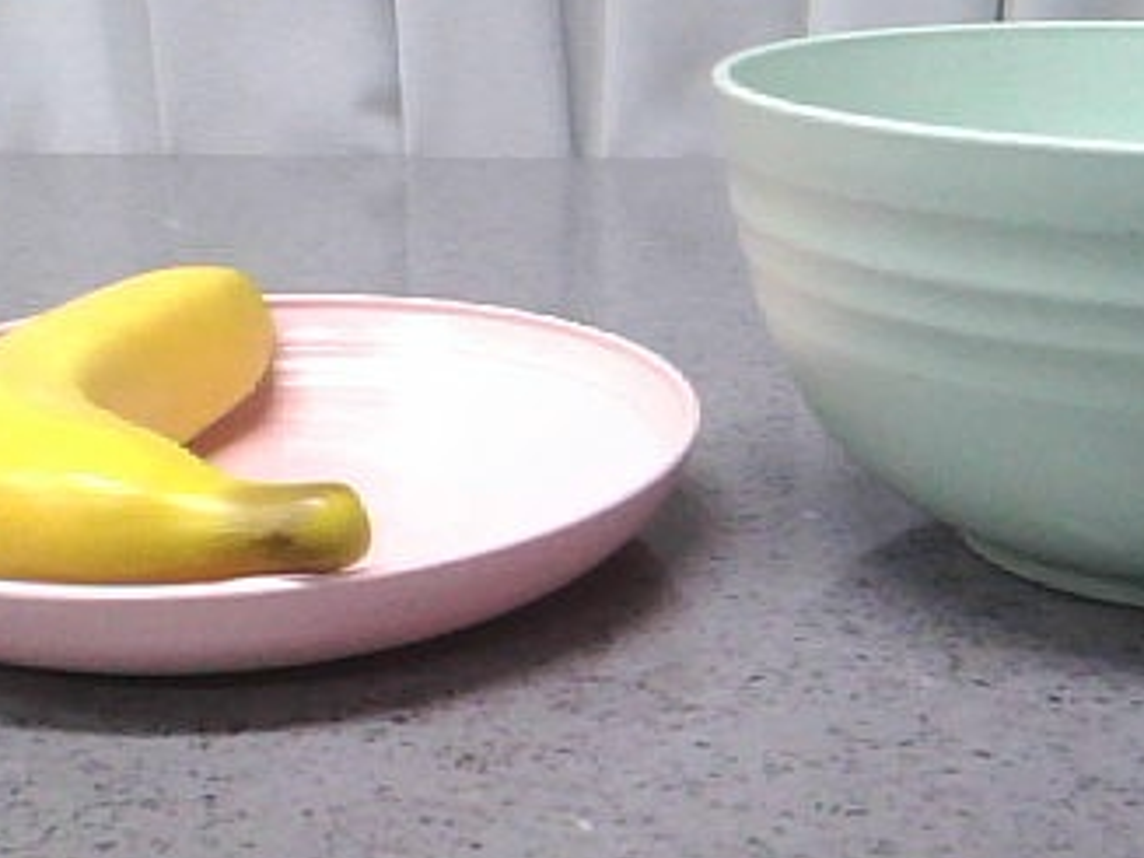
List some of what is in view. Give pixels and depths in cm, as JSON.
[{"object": "yellow banana", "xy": [64, 450], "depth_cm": 28.5}, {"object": "pink plate", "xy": [498, 443], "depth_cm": 42.9}]
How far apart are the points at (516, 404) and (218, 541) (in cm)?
16.8
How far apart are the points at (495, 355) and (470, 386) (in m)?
0.010
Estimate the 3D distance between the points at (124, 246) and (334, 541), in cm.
64.1
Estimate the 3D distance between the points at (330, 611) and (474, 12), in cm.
59.3
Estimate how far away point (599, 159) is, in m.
0.849
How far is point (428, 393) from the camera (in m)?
0.449
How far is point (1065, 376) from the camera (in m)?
0.281
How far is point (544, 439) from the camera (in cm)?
42.4
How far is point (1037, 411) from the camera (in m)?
0.287
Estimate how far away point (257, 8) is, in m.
0.810
